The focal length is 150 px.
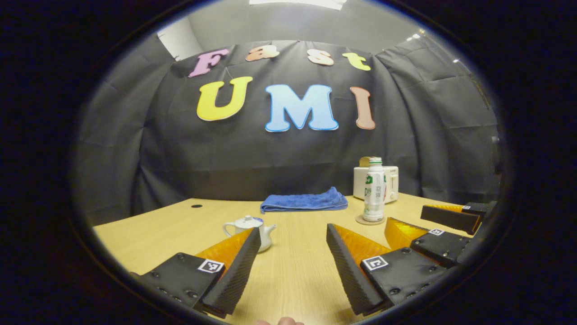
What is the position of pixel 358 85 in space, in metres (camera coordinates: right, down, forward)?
(0.461, -0.618, 0.733)

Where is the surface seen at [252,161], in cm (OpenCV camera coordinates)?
(-17.9, -2.7, 68.5)

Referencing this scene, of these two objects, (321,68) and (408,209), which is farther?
(321,68)

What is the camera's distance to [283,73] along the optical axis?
2.303 ft

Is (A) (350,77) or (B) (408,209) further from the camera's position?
(A) (350,77)

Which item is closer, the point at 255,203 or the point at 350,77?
the point at 255,203

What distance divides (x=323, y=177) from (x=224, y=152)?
526 mm

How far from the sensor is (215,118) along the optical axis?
667 mm

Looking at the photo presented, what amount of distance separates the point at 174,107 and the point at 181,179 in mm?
532

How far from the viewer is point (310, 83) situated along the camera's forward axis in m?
0.71

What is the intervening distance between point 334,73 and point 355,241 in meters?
1.02

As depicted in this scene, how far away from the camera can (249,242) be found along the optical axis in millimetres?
103

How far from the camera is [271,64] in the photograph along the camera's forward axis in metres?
0.70

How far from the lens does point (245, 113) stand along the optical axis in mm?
683

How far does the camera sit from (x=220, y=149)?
0.67 m

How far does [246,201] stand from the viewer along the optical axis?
679 millimetres

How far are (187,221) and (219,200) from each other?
1.043ft

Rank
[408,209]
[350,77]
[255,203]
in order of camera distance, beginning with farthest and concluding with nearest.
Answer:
1. [350,77]
2. [255,203]
3. [408,209]

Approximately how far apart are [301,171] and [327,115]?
1.198 ft

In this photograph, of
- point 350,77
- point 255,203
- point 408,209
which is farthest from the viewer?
point 350,77

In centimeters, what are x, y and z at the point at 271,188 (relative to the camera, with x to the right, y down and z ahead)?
(-8.9, 12.5, 70.3)

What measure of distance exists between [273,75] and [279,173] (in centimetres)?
65.8

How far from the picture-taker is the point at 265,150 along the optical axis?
0.69 meters
